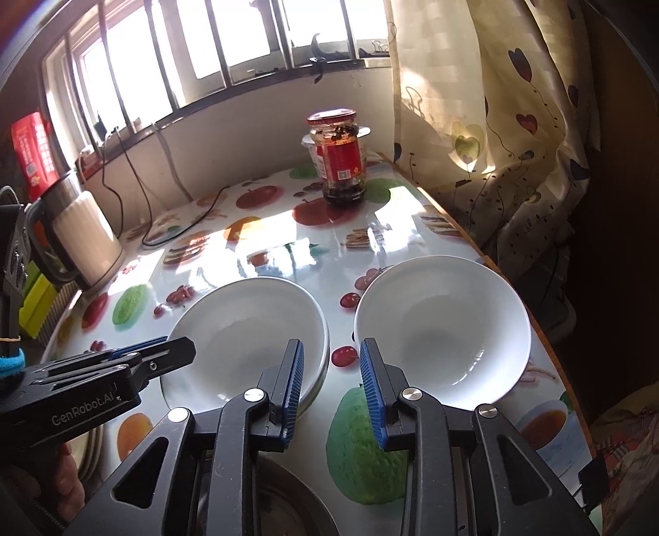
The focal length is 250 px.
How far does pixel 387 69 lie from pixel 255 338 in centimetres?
59.0

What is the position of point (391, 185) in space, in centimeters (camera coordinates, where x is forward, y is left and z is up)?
(38.1, -10.1, 15.3)

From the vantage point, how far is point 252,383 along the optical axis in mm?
162

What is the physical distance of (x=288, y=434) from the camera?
2.73 inches

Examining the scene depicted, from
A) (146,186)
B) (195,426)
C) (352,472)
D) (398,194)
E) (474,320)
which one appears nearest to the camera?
(195,426)

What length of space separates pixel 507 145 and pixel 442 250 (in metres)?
0.301

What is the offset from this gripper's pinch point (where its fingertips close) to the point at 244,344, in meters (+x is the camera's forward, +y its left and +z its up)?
(0.037, 0.061, -0.008)

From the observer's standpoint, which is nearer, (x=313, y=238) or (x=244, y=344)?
(x=244, y=344)

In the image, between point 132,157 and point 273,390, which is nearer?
point 273,390

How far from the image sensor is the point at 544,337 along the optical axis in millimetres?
161

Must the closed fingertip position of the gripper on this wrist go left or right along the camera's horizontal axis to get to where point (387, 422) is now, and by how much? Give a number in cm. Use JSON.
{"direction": "right", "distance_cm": 1.8}

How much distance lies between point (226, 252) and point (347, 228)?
168 millimetres

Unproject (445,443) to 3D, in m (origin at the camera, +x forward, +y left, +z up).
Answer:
(0.053, -0.031, -0.044)

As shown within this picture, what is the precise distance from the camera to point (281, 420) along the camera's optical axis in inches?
2.84

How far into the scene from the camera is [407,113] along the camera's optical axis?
39.1cm

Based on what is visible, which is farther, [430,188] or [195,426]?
[430,188]

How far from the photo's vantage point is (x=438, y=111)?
13.50 inches

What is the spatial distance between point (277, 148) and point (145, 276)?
386mm

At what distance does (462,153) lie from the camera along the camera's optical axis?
0.353 m

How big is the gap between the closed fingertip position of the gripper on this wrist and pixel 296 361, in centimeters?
3.2

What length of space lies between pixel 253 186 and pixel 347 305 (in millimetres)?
378

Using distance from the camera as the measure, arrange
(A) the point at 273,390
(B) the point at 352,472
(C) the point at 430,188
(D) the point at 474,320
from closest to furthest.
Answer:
(A) the point at 273,390
(B) the point at 352,472
(D) the point at 474,320
(C) the point at 430,188

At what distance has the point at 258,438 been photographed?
0.064m

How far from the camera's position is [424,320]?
0.562ft

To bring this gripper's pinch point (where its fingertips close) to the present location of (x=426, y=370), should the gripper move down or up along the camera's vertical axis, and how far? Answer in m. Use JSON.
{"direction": "down", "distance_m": 0.028}

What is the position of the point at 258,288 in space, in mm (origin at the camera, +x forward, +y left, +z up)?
(171, 49, -5)

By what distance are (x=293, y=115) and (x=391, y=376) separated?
55.1 centimetres
